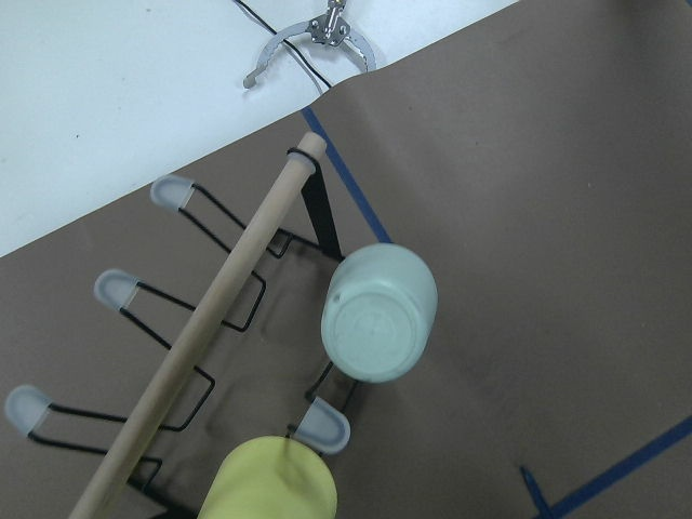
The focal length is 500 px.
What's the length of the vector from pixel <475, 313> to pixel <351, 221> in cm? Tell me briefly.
Roughly 12.1 cm.
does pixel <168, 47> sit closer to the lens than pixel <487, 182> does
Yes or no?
no
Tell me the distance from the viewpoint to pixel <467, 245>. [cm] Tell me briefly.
Close to 40.2 cm.
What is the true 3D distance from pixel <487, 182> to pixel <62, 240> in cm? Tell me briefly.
roughly 35.2 cm
